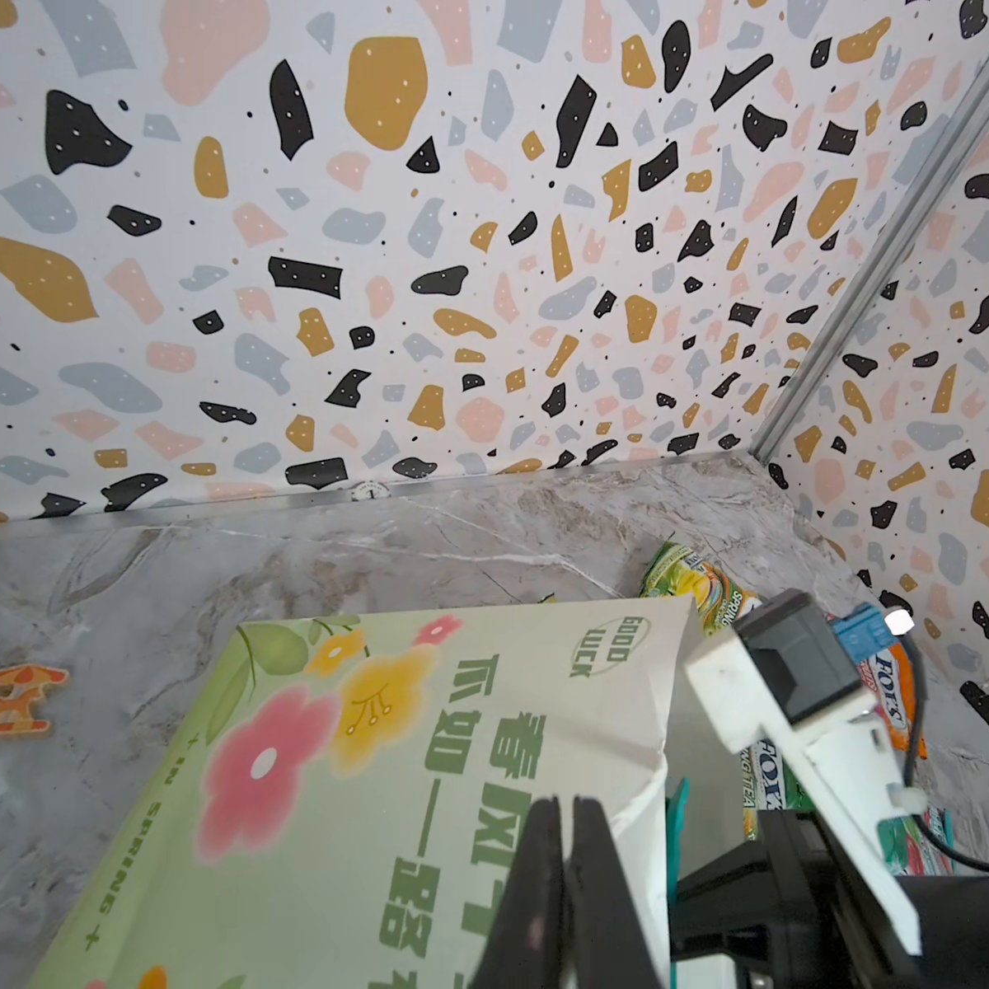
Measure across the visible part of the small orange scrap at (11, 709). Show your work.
Real size ≈ 4.6 cm
Edges: (10, 665), (13, 736)
Size in the image = sqrt((13 - 10)^2 + (736 - 665)^2) = 71 px
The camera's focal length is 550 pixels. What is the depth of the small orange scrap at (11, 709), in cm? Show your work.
Distance from the camera = focal length * real size / size in the image = 550 * 4.6 / 71 = 35.6 cm
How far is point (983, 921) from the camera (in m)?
0.16
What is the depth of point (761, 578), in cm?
68.0
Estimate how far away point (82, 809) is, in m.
0.34
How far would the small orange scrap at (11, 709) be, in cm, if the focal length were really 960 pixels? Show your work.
Distance from the camera = focal length * real size / size in the image = 960 * 4.6 / 71 = 62.2 cm
